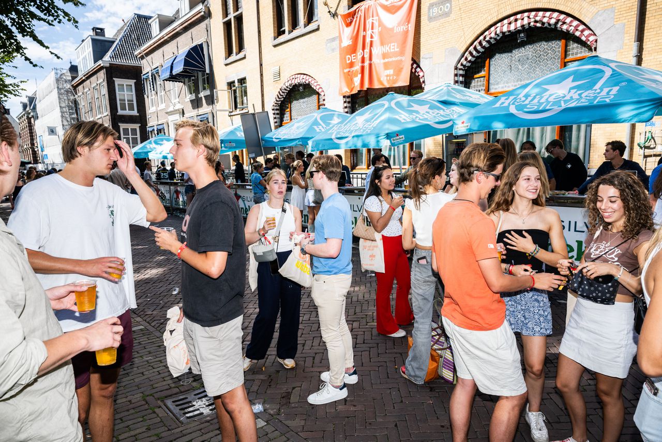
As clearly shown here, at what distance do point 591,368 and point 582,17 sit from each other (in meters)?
9.13

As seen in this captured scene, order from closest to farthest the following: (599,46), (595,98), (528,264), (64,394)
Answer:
(64,394) → (528,264) → (595,98) → (599,46)

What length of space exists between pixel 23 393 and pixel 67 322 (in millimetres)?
1198

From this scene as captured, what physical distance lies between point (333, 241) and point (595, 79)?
3928 mm

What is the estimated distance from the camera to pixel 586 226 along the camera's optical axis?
5.37m

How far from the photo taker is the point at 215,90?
808 inches

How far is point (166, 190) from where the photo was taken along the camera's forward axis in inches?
627

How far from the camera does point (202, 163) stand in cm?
246

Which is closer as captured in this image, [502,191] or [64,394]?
[64,394]

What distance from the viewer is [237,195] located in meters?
11.8

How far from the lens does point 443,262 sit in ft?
7.89

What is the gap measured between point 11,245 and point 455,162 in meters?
4.46

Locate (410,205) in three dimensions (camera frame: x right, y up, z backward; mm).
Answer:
(809, 161, -3857)

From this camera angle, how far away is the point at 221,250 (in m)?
2.24

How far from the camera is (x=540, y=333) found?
2.70 m

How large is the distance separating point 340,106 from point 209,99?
1054 cm

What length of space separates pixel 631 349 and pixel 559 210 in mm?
3830

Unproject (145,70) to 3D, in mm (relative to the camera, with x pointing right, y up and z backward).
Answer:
(-13969, 11288, -28438)

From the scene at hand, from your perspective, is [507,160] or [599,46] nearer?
[507,160]

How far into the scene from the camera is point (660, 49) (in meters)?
7.57

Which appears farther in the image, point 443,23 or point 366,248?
point 443,23

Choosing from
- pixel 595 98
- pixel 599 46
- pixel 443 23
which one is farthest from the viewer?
pixel 443 23

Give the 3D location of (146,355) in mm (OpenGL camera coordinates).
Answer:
(-2173, -1584, -4449)
